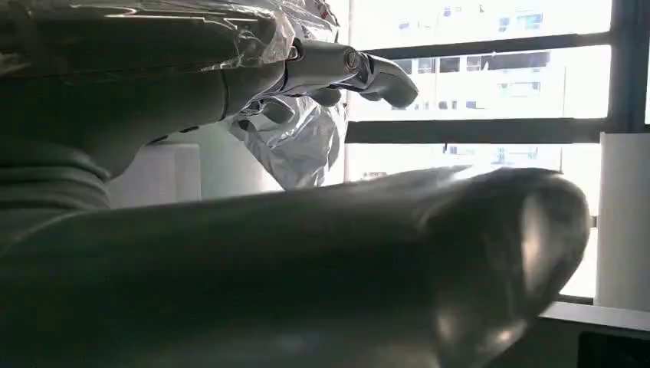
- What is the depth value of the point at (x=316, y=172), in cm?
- 31.9 cm.
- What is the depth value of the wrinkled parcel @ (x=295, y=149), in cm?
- 30.3 cm.
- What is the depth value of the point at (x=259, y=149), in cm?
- 29.8 cm.
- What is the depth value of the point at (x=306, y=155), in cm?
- 31.0 cm.
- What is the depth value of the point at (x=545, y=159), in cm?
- 213.2 cm.
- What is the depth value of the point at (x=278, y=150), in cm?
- 30.0 cm.
